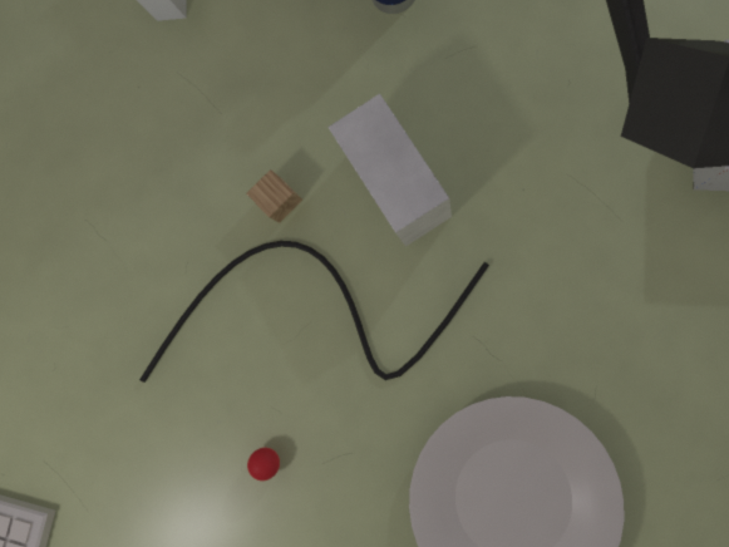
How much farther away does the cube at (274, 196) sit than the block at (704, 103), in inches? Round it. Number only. 13
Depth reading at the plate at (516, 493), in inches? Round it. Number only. 19
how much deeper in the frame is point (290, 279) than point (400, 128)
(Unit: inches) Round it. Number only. 3
